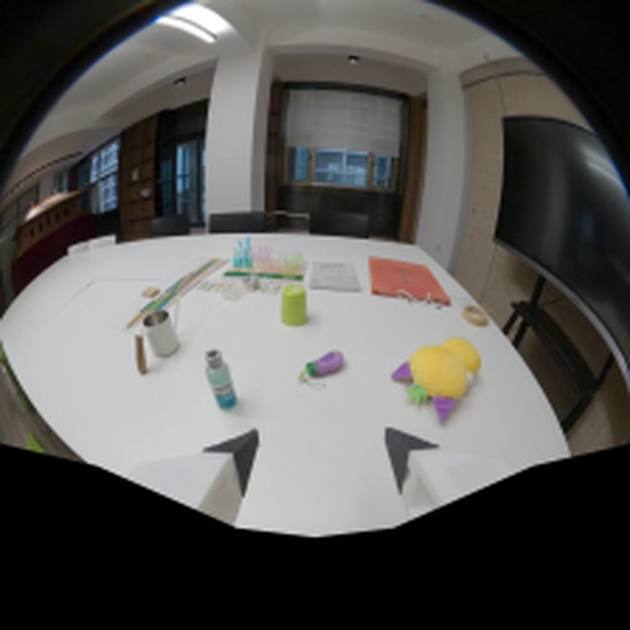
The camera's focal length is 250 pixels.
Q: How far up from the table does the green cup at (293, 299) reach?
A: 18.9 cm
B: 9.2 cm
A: B: 9.2 cm
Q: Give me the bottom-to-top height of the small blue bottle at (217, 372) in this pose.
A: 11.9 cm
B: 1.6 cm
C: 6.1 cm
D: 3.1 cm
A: A: 11.9 cm
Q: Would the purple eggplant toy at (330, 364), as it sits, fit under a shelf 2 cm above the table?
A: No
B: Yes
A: A: No
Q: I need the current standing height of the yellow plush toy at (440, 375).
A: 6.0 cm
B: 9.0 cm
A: B: 9.0 cm
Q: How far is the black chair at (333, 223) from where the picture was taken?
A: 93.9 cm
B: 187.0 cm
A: B: 187.0 cm
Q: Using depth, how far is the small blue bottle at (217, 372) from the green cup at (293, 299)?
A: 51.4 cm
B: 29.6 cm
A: B: 29.6 cm
